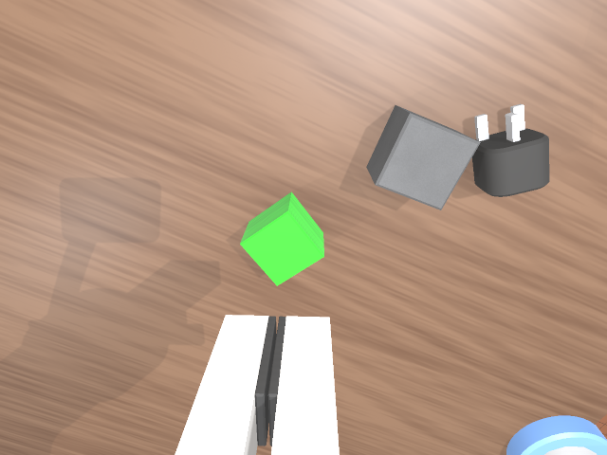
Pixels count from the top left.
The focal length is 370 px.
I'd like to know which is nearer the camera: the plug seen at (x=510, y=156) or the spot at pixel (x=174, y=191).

The plug seen at (x=510, y=156)

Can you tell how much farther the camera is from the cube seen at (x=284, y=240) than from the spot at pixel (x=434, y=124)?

36 mm

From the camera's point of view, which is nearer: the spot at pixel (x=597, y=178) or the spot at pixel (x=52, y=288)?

The spot at pixel (x=597, y=178)

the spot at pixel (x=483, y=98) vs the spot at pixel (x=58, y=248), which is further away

The spot at pixel (x=58, y=248)

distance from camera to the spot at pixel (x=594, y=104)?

239 mm

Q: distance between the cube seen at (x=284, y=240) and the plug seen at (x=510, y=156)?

144 mm

